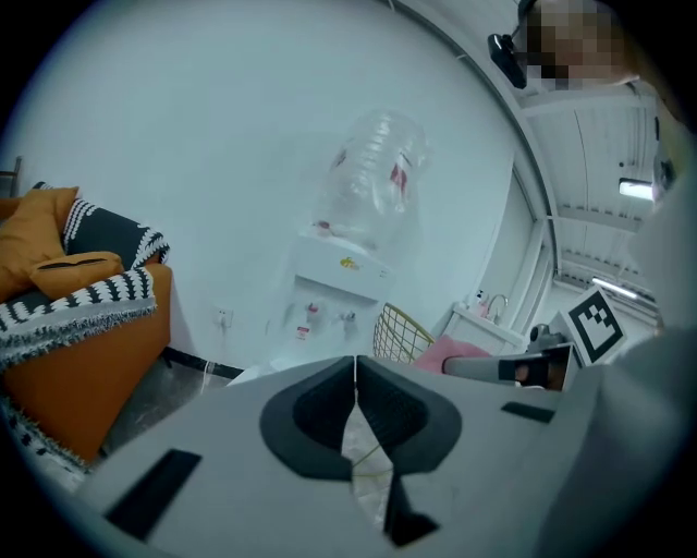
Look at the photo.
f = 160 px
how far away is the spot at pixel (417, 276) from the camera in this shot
86.9cm
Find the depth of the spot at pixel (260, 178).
51.5cm
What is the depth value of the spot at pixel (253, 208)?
53.7cm
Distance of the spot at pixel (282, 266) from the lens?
62.7cm
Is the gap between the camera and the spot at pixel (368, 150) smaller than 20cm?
no
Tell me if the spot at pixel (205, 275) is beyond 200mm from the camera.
yes
